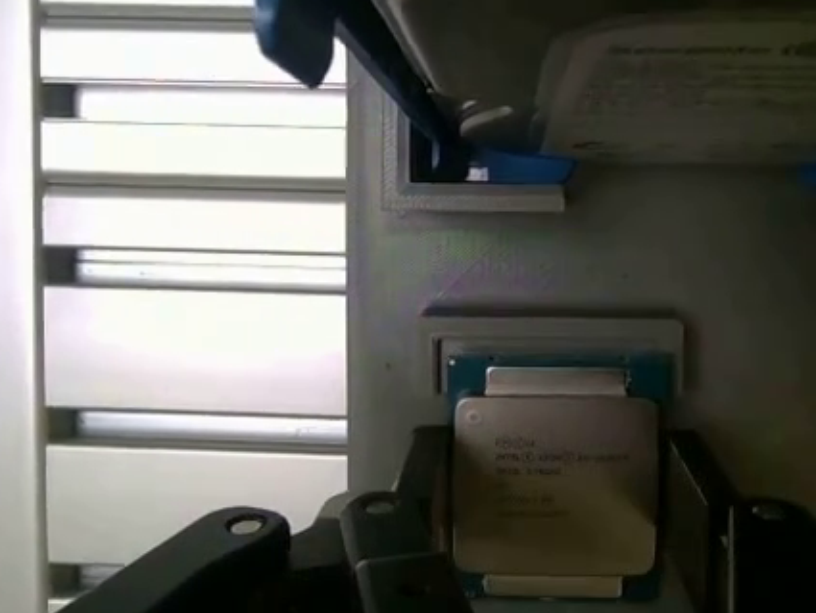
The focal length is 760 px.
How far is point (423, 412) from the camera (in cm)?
17.5
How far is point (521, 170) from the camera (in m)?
0.163
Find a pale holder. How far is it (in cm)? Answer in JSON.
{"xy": [555, 337], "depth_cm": 16.4}
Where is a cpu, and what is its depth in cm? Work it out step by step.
Position in the image: (555, 485)
Endpoints: (554, 366), (554, 596)
Span in the image = 596 - 366 = 230 px
Actual span ≈ 4.4 cm
Distance from the camera = focal length * actual span / span in the image = 760 * 4.4 / 230 = 14.5 cm
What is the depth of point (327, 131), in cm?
17.8
